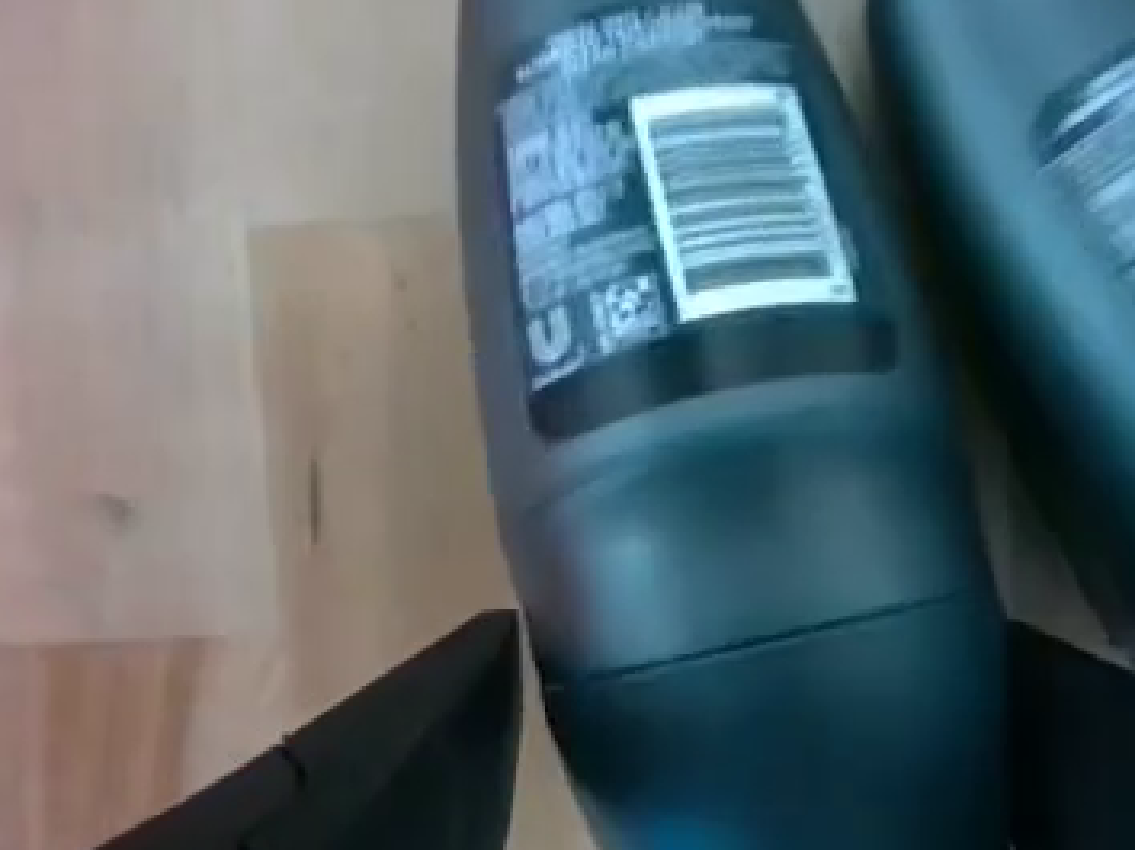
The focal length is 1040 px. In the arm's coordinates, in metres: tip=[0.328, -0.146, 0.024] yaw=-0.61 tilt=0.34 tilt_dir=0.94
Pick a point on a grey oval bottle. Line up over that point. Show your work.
Grey oval bottle: at (726, 501)
Going straight down, the gripper lands at: (752, 659)
Gap right in the image ≈ -0.005 m
Gap up in the image ≈ 0.017 m
Image right, in the arm's axes = (cos(yaw), sin(yaw)) = (cos(-0.61), sin(-0.61)) = (0.820, -0.573)
Image up, in the arm's axes = (-sin(yaw), cos(yaw)) = (0.573, 0.820)
Move = gap right * image right + gap up * image up = -0.005 * (0.820, -0.573) + 0.017 * (0.573, 0.820) = (0.006, 0.017) m
Goal = tip + move = (0.328, -0.146) + (0.006, 0.017) = (0.334, -0.129) m
Length of the move = sqrt(0.006^2 + 0.017^2) = 0.018 m
Lined up before moving (within 0.02 m)? 0.018 < 0.02, so yes
